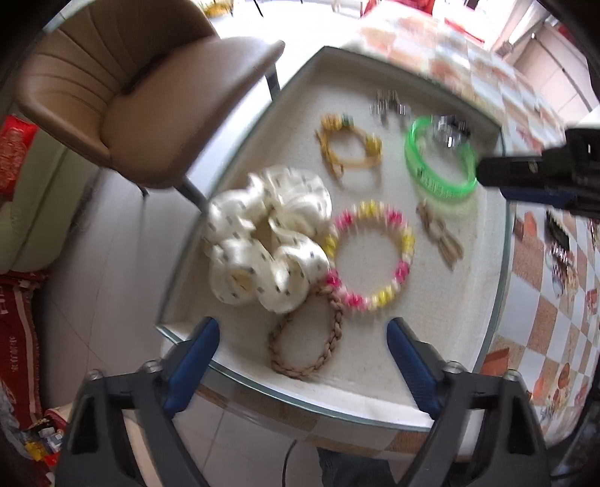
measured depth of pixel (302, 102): 18.1 centimetres.
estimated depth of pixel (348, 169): 16.8 centimetres.
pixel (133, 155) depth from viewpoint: 32.4 centimetres.
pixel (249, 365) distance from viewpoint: 13.9 centimetres.
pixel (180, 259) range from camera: 12.7 centimetres.
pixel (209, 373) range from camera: 14.8 centimetres.
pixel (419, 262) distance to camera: 15.7 centimetres.
